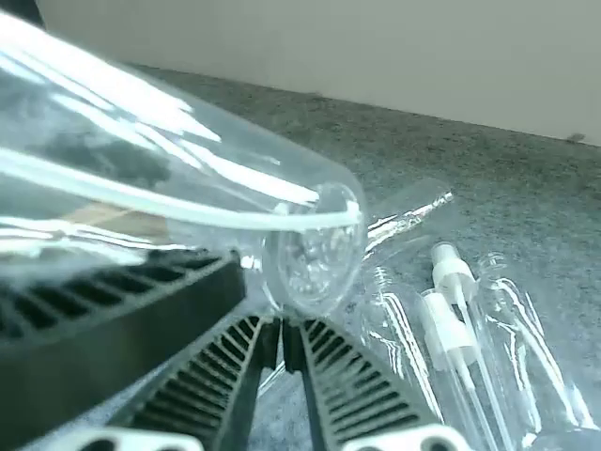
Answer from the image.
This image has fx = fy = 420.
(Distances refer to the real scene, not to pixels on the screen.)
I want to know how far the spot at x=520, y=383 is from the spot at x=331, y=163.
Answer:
9.5 inches.
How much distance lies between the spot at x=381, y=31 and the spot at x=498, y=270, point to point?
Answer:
10.1 inches.
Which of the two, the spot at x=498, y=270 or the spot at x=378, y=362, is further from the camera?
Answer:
The spot at x=498, y=270.
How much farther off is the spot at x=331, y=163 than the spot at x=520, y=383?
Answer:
7.0 inches.
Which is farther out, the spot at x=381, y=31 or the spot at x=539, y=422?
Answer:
The spot at x=381, y=31.
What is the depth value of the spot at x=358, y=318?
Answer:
9.9 inches.
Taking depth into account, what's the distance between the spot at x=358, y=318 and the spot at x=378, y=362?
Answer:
6.2 inches.
